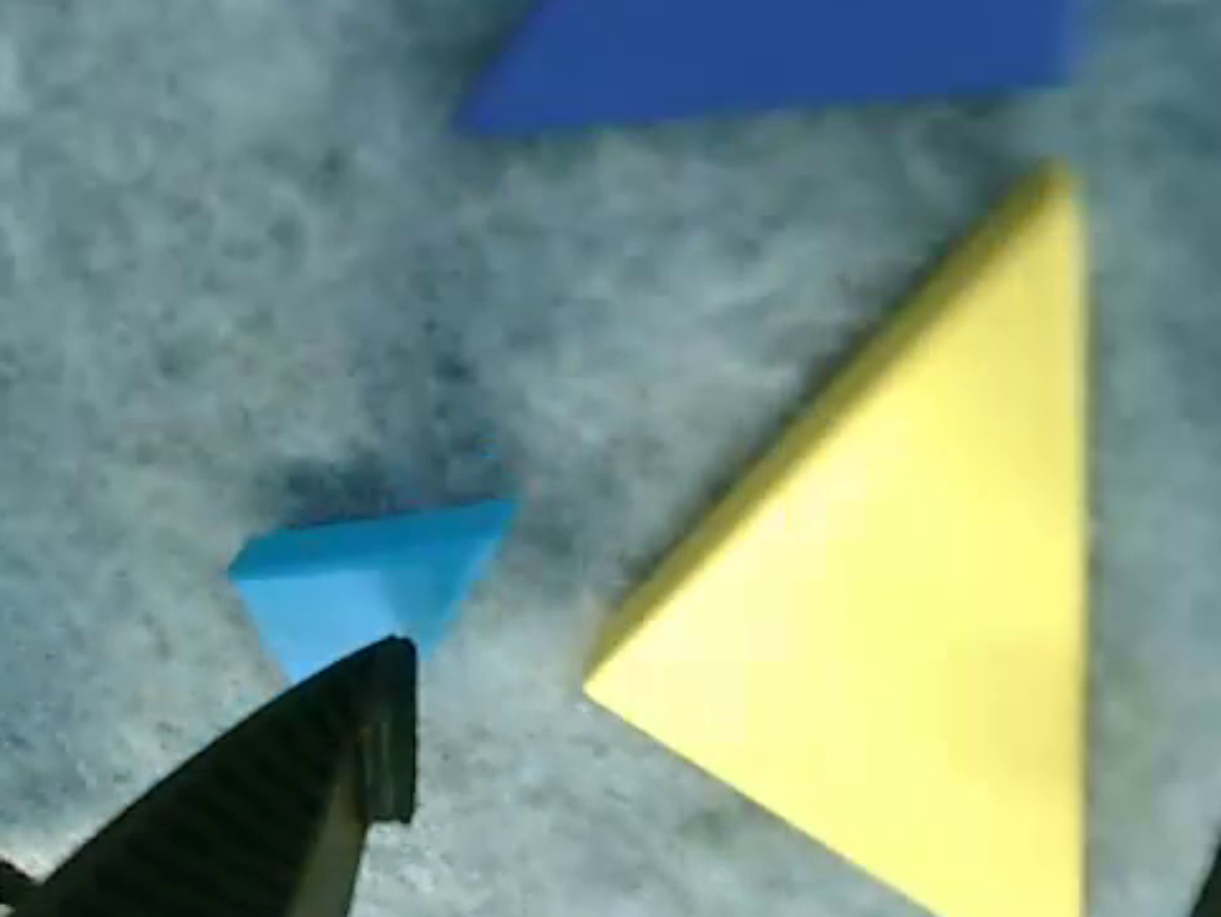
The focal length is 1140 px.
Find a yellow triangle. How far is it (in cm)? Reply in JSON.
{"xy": [892, 639], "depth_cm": 11.2}
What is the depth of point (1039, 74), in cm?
8.0
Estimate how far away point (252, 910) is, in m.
0.086
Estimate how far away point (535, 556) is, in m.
0.125
